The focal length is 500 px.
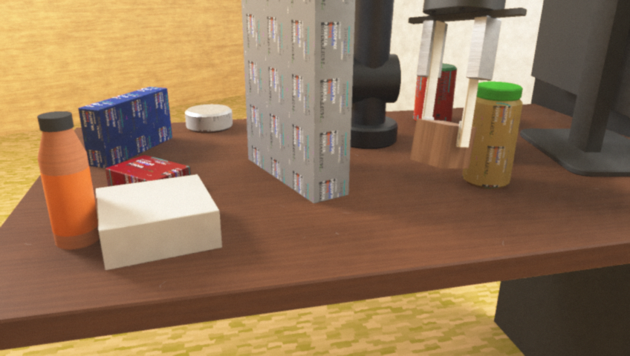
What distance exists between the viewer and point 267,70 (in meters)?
0.653

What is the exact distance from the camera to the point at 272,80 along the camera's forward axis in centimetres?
64.7

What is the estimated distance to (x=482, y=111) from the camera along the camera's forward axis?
628 millimetres

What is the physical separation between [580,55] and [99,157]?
79.2cm

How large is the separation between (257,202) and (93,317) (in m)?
0.245

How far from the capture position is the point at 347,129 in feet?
1.986

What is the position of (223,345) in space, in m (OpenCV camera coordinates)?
(-0.233, 0.431, 1.272)

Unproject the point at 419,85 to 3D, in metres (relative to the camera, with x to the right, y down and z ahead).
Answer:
(0.198, -0.176, 0.943)

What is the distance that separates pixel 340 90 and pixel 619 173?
1.413ft

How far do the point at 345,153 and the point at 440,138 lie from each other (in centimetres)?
16.6

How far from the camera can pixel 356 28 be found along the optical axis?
2.538 ft

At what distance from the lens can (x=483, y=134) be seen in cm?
63.6

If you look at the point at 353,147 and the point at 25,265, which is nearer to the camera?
the point at 25,265

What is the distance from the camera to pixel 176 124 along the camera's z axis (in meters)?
0.947

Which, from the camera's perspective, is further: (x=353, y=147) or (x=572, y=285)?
(x=572, y=285)

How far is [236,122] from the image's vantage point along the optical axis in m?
0.970

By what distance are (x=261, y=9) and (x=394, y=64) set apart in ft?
0.825

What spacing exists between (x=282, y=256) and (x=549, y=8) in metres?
0.772

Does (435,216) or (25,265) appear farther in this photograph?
(435,216)

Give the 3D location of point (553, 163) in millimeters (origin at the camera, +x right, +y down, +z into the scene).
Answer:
(365, -22, 759)

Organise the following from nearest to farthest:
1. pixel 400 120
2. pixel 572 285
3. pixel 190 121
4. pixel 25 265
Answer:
pixel 25 265, pixel 190 121, pixel 400 120, pixel 572 285

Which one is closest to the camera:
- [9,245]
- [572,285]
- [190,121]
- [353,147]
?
[9,245]

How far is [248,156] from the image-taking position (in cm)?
76.3
